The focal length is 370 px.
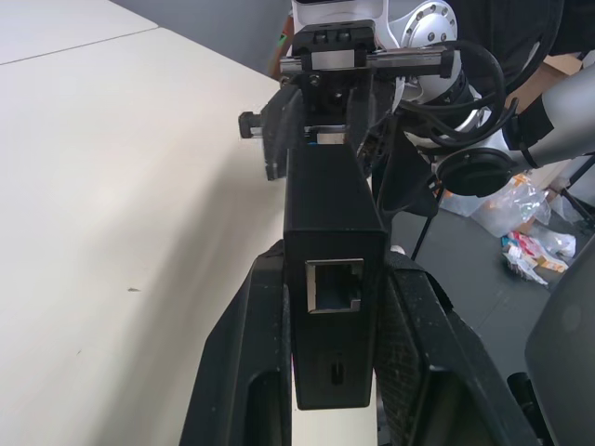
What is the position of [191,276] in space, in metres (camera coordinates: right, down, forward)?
(-0.072, 0.036, 0.253)

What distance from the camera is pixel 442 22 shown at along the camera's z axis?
0.250m

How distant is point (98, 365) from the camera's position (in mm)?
184

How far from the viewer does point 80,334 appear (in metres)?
0.192

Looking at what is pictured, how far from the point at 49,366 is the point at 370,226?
0.181 metres

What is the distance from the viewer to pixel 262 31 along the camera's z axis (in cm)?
88.2

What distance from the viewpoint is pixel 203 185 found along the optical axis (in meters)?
0.335

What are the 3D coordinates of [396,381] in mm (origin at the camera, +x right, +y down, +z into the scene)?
(19, 30, 69)

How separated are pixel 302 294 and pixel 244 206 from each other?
0.266 meters

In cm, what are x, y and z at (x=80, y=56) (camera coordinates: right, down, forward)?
(-25.5, -19.9, 42.9)

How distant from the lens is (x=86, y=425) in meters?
0.164

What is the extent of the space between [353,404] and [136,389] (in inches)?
5.49

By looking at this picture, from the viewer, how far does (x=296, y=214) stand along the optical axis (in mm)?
78

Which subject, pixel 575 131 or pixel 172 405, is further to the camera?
pixel 575 131

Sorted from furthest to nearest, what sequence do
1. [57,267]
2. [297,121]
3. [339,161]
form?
[57,267] > [297,121] > [339,161]

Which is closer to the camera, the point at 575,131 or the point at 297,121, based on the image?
the point at 297,121

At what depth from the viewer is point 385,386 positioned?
75 millimetres

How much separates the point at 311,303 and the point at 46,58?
46.1 centimetres

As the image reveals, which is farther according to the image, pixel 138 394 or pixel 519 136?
pixel 519 136

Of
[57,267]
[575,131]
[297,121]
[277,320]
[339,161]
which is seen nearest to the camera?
[277,320]

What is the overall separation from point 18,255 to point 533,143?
15.55 inches

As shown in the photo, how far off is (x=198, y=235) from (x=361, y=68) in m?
0.175

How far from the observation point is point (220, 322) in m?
0.068
